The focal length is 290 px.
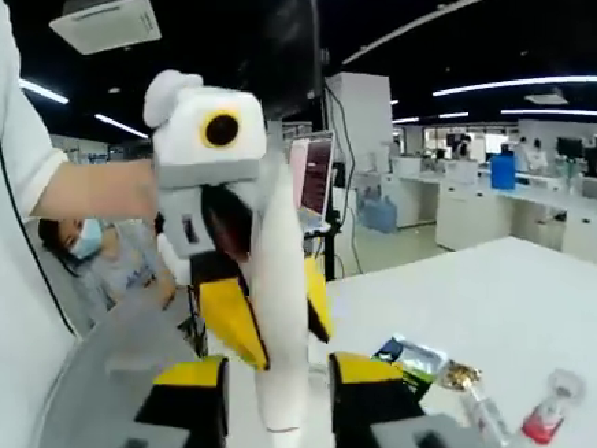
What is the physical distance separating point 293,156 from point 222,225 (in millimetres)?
789

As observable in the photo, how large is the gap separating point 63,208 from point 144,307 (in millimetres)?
169

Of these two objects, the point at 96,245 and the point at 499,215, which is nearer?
the point at 96,245

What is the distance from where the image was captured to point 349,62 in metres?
4.290

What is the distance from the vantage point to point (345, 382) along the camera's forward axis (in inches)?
3.42

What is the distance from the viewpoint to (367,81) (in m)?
4.539

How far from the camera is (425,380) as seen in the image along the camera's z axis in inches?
13.80

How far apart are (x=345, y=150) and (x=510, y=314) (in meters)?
4.400

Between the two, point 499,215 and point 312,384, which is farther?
point 499,215

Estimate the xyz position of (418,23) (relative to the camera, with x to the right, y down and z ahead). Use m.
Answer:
(1.460, -2.358, 2.580)

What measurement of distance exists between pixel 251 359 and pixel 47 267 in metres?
0.922

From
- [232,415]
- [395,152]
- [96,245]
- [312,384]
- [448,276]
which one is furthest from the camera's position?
[395,152]

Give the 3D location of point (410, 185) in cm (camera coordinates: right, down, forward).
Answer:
(154.4, -52.9, 374.3)

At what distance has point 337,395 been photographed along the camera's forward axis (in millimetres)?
81

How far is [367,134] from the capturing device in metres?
4.643

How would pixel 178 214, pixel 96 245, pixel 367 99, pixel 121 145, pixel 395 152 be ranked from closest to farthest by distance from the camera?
1. pixel 178 214
2. pixel 96 245
3. pixel 395 152
4. pixel 367 99
5. pixel 121 145

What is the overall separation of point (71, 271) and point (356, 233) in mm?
3356

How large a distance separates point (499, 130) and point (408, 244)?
12.768 feet

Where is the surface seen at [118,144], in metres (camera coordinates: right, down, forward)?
(-3.991, -1.808, 5.343)

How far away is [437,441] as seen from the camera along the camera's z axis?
4.9 cm

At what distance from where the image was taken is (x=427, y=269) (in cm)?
75.1

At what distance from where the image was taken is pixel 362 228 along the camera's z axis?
397.5 cm

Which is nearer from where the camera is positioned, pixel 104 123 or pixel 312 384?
pixel 312 384
